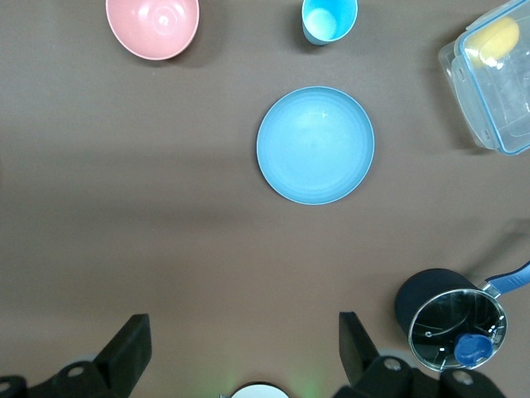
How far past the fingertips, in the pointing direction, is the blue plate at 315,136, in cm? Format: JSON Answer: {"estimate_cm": 40.8}
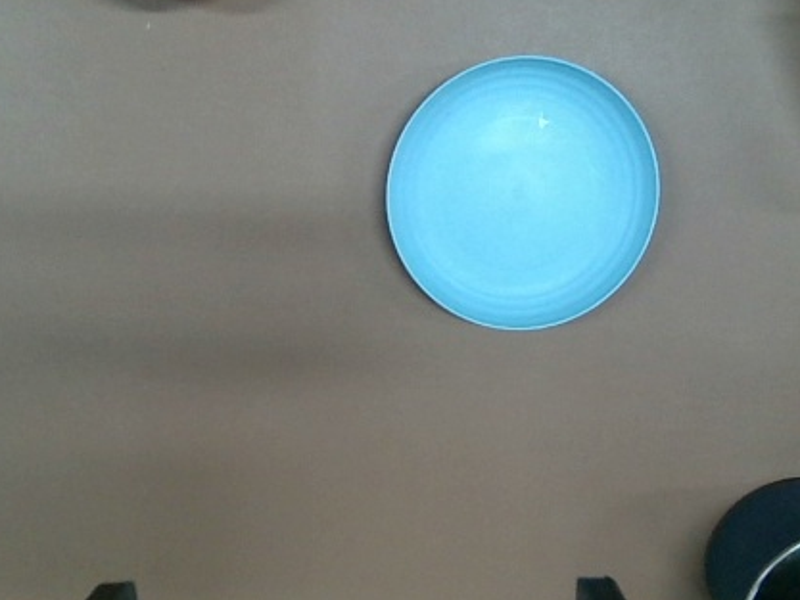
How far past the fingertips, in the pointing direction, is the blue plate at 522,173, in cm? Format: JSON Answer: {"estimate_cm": 40.9}
